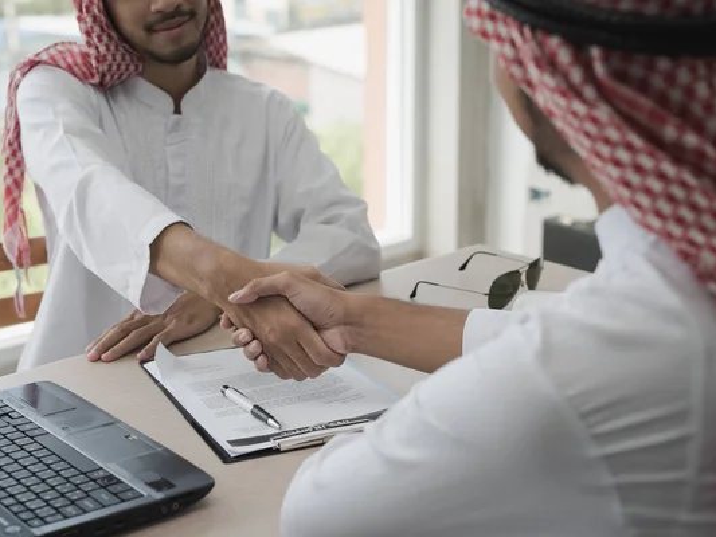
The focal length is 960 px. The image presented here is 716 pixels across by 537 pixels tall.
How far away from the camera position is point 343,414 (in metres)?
1.33

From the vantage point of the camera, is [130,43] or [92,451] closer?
[92,451]

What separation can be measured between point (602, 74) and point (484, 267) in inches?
54.1

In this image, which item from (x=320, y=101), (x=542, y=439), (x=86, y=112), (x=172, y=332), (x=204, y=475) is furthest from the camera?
(x=320, y=101)

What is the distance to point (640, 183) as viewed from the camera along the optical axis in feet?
2.44

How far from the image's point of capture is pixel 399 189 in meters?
3.73

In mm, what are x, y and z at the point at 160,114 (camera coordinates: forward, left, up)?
(2159, 444, 346)

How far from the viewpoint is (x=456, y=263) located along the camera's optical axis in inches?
83.6

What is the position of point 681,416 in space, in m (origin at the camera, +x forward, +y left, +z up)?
(0.73, -0.25, -0.11)

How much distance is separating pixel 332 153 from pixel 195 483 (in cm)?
250

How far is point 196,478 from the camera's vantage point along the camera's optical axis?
1107mm

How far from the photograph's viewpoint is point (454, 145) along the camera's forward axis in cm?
356

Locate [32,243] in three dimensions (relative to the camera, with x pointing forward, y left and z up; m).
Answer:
(2.13, 0.72, 0.05)

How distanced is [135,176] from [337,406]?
38.5 inches

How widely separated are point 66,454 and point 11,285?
177 centimetres

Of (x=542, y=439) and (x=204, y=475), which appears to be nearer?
(x=542, y=439)

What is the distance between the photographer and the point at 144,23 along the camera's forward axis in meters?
2.06

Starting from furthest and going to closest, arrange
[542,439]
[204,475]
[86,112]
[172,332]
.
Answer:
[86,112] > [172,332] > [204,475] > [542,439]

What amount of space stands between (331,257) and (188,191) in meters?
0.41

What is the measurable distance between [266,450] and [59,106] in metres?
1.02

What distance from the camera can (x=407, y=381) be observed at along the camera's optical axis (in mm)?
1480

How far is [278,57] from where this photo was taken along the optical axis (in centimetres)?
325

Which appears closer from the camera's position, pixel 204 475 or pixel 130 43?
pixel 204 475
